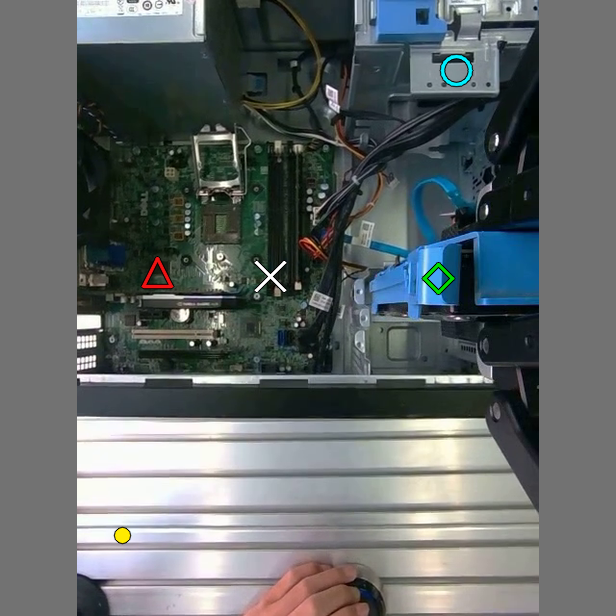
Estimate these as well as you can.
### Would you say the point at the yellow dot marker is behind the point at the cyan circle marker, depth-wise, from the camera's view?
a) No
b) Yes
b)

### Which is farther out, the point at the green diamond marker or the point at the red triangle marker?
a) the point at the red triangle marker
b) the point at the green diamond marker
a)

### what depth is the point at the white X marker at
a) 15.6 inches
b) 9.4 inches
a)

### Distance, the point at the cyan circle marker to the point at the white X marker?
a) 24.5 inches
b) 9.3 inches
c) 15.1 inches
b)

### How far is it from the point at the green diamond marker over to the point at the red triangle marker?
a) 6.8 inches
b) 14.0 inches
b)

